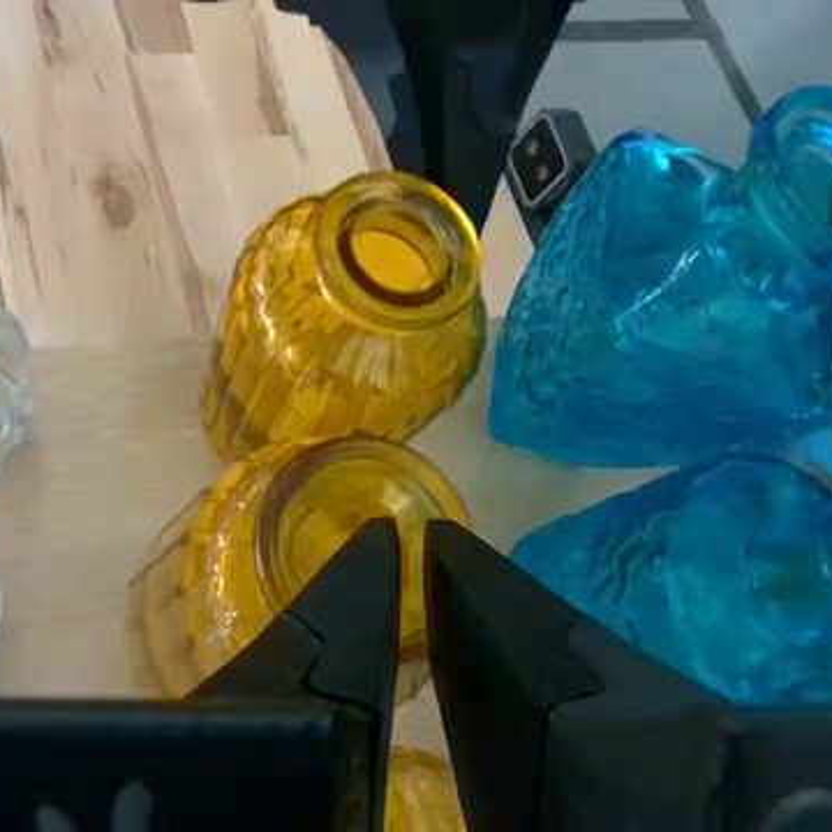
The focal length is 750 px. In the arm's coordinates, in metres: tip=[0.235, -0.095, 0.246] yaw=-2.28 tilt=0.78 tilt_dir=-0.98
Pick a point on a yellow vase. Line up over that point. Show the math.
Yellow vase: at (350, 345)
Going straight down, the gripper lands at: (227, 675)
Offset right in the picture: about -0.003 m
Offset up in the picture: about 0.051 m
Picture right, in the arm's axes = (cos(yaw), sin(yaw)) = (cos(-2.28), sin(-2.28)) = (-0.651, -0.759)
Picture up, in the arm's axes = (-sin(yaw), cos(yaw)) = (0.759, -0.651)
Move = offset right * picture right + offset up * picture up = -0.003 * (-0.651, -0.759) + 0.051 * (0.759, -0.651) = (0.041, -0.031) m
Target = tip + move = (0.235, -0.095) + (0.041, -0.031) = (0.276, -0.126) m
Distance to move = sqrt(0.041^2 + (-0.031)^2) = 0.051 m
Lined up before the move (within 0.02 m)? 0.051 >= 0.02, so no
